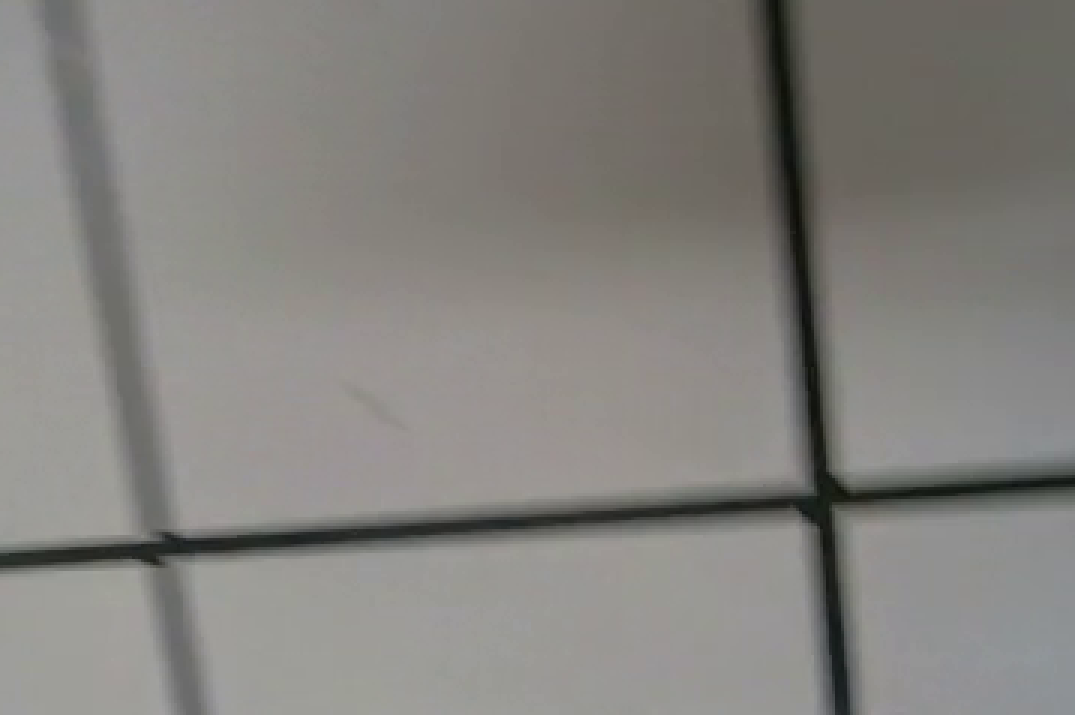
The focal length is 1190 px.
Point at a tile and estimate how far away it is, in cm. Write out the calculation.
Location: (430, 100)
Edges: (125, 185), (754, 108)
Span in the image = sqrt((754 - 125)^2 + (185 - 108)^2) = 634 px
True span ≈ 9.1 cm
Distance = focal length * true span / span in the image = 1190 * 9.1 / 634 = 17.1 cm
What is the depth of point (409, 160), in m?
0.164
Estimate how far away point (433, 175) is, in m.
0.163
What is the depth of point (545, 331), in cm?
16.3
